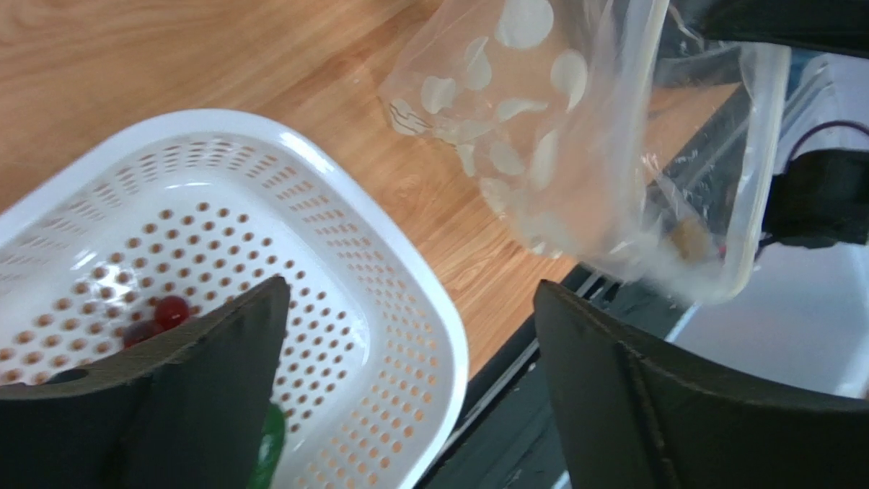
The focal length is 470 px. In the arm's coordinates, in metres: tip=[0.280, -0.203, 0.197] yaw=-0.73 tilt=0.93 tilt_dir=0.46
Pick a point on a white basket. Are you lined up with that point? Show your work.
White basket: pixel (207, 205)
Where the gripper would land if lowered vertically: (290, 252)
Gap right in the picture ≈ -0.051 m
Gap up in the picture ≈ 0.030 m
Picture right, in the arm's axes = (cos(yaw), sin(yaw)) = (cos(-0.73), sin(-0.73)) = (0.745, -0.667)
Picture up, in the arm's axes = (-sin(yaw), cos(yaw)) = (0.667, 0.745)
Move = gap right × picture right + gap up × picture up = -0.051 × (0.745, -0.667) + 0.030 × (0.667, 0.745) = (-0.018, 0.056) m
Target = tip + move = (0.280, -0.203) + (-0.018, 0.056) = (0.262, -0.147) m
Length of the move = √((-0.018)² + 0.056²) = 0.059 m
Lined up (within 0.02 m)? 0.059 ≥ 0.02, so no
